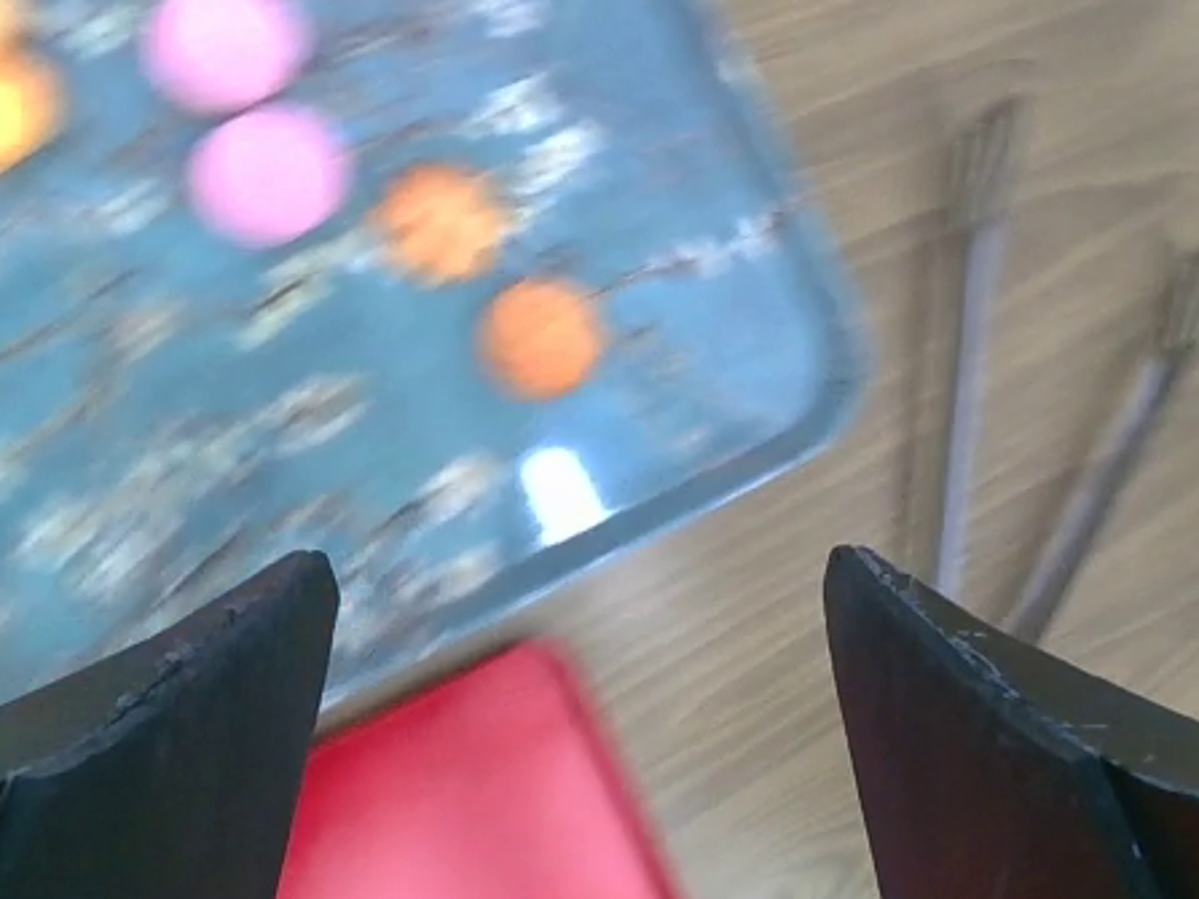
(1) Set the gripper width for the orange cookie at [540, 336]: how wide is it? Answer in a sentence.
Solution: My estimate is 4.3 centimetres.
